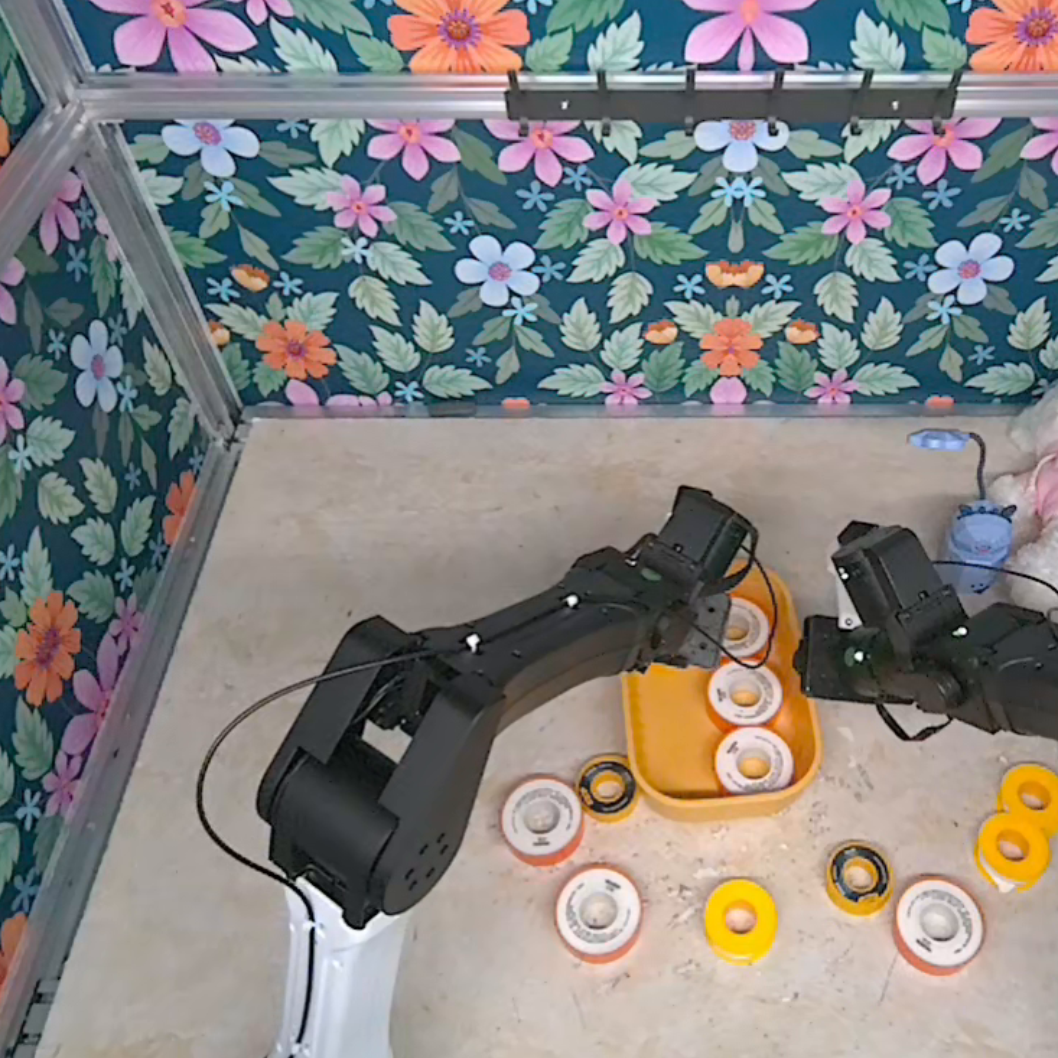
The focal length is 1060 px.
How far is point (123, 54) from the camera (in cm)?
92.9
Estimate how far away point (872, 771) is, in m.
0.95
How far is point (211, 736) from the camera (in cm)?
97.2
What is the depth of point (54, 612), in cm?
96.4
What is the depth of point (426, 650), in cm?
56.2
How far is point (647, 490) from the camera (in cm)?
115.7
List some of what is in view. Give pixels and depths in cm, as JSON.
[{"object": "black hook rail", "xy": [598, 106], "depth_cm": 93.7}]
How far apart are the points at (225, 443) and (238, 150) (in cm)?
37.5
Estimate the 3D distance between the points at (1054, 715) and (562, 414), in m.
0.76
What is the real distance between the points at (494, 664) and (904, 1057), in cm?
48.6
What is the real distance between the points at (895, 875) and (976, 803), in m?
0.10
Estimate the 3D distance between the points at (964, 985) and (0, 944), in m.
0.79
